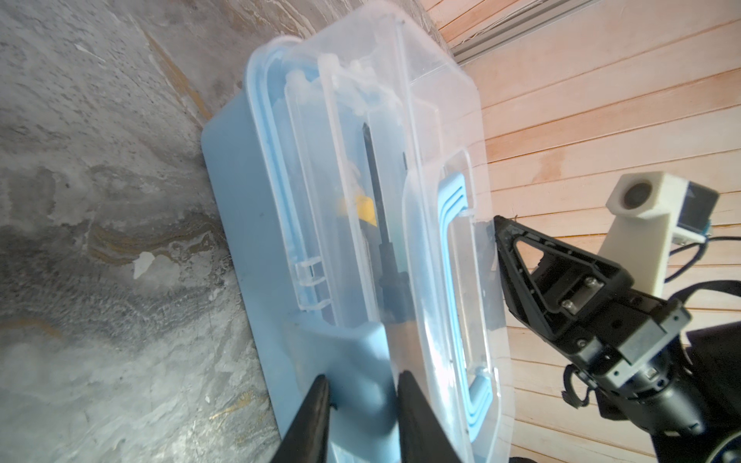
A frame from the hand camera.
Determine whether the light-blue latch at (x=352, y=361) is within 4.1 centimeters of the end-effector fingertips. Yes.
